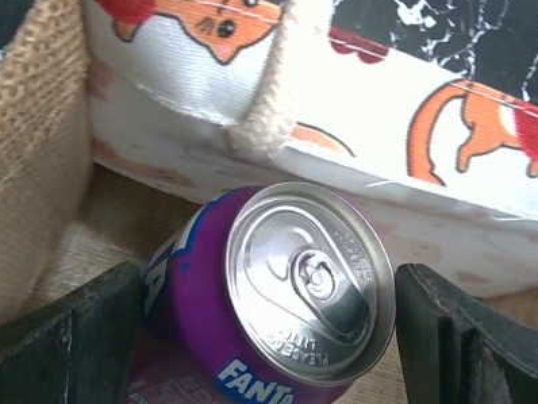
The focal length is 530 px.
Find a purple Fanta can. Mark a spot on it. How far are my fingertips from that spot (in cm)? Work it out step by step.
Where the fingertips would meet: at (270, 274), depth ≈ 14.9 cm
Purple Fanta can: at (269, 293), depth ≈ 12.4 cm
Ahead = object depth - fingertip depth = 12.4 - 14.9 = -2.5 cm
Right of the fingertips ≈ 0.1 cm
Down from the fingertips ≈ 0.2 cm
Straight-line distance = sqrt(ahead^2 + right^2 + down^2) = sqrt((-2.5)^2 + 0.1^2 + 0.2^2) = 2.5 cm
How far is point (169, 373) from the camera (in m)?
0.14
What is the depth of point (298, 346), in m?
0.12
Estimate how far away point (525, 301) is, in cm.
24.1
